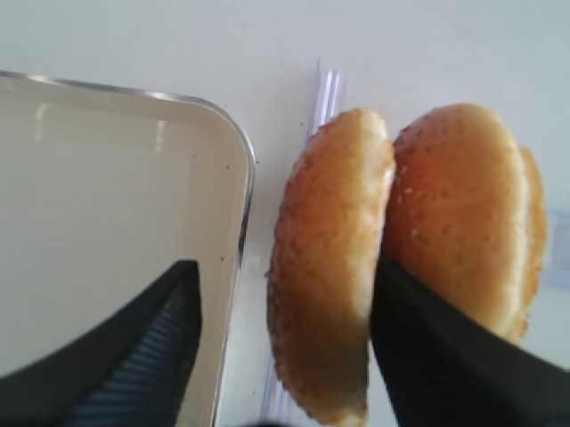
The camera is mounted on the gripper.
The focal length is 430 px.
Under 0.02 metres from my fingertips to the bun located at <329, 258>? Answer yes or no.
No.

